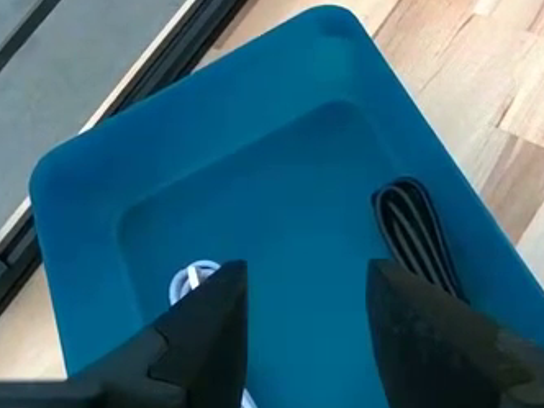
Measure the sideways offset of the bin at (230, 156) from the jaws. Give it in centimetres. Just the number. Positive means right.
-3.1

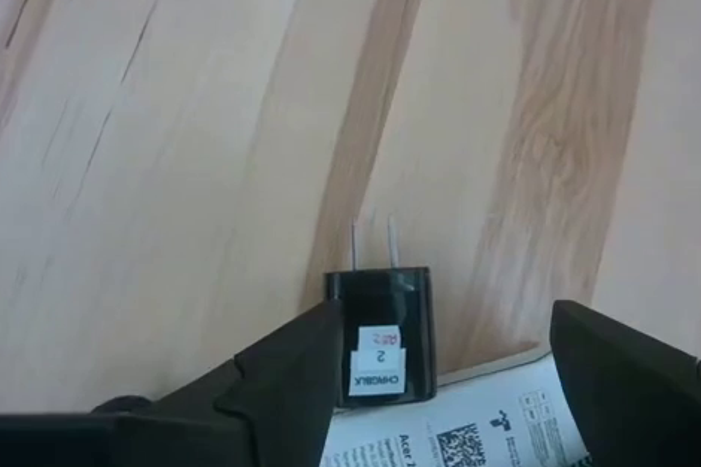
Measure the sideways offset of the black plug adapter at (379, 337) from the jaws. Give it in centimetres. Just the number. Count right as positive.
-1.7

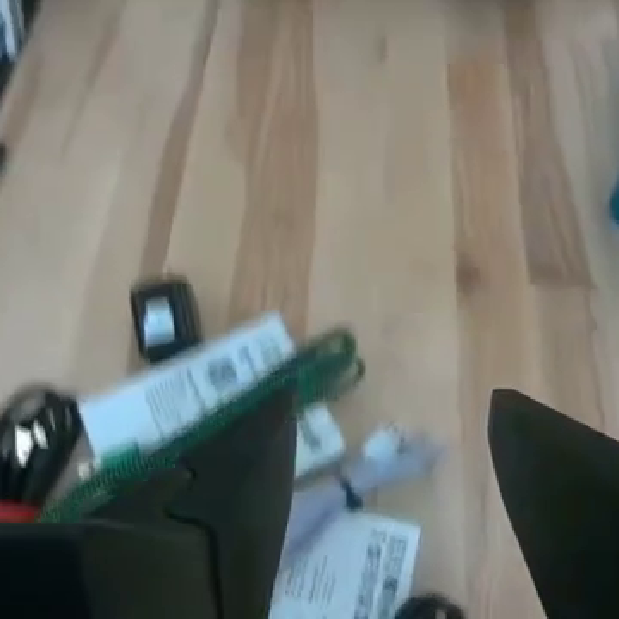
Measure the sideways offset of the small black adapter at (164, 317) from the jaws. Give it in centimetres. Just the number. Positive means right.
-10.4

